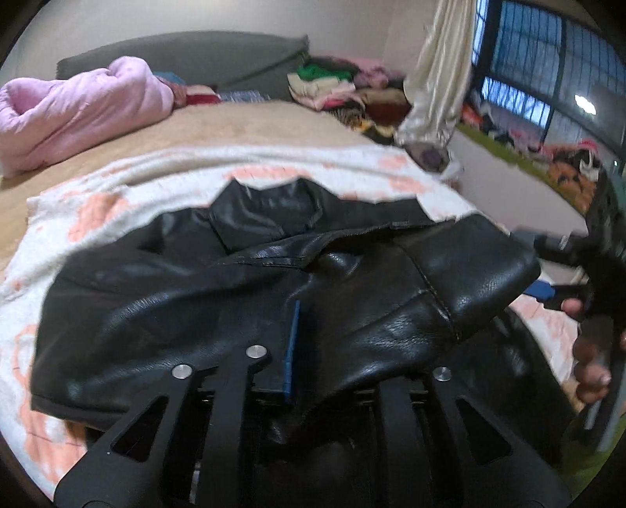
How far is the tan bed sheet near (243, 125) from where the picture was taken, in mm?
800 millimeters
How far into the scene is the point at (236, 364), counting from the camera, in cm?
6.8 centimeters
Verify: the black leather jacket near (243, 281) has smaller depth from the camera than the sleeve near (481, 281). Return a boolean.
False
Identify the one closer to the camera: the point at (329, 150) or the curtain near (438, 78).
The point at (329, 150)
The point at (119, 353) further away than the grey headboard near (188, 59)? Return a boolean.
False
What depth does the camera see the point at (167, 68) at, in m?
1.159 meters
